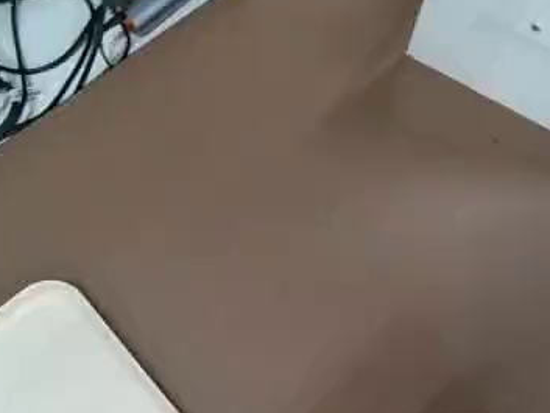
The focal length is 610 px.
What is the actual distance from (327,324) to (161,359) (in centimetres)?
14.4

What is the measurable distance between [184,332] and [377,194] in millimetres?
214

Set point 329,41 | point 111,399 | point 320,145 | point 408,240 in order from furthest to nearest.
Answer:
1. point 329,41
2. point 320,145
3. point 408,240
4. point 111,399

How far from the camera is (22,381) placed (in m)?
0.50

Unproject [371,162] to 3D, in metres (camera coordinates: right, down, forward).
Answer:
(0.092, -0.041, 0.572)

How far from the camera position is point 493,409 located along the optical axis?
48.7cm

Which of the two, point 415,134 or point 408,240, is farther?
point 415,134

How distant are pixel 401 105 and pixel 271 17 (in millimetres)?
159

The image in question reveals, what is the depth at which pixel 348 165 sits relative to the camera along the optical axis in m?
0.57

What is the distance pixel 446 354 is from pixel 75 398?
31.2 cm

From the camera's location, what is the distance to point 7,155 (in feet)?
1.89

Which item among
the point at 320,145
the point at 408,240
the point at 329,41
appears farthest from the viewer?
the point at 329,41

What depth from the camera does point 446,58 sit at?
58.7 centimetres

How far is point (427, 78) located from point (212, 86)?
212 millimetres

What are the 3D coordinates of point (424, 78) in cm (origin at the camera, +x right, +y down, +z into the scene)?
(14.9, -12.6, 60.5)

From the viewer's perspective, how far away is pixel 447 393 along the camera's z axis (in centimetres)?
49.2

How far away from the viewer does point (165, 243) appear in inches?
21.42

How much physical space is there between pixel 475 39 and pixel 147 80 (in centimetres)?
31.0

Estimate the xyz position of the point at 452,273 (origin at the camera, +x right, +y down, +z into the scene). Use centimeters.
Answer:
(16.0, 6.0, 53.1)

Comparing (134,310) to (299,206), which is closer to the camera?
(134,310)

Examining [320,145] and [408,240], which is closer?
[408,240]

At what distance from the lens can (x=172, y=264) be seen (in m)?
0.54

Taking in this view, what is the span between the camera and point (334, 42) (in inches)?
24.41
